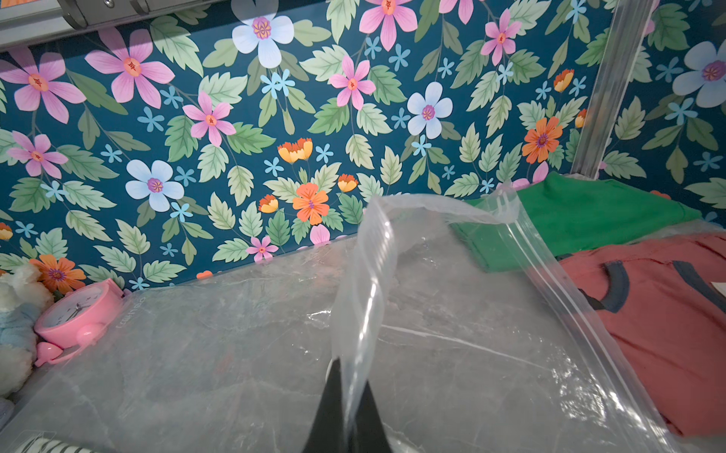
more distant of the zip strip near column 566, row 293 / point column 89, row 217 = Point column 89, row 217
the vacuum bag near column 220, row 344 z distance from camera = 357 mm
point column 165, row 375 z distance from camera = 333 mm
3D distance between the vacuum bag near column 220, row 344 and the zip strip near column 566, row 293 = 463 mm
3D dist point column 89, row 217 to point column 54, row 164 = 87 mm
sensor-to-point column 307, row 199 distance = 487 mm
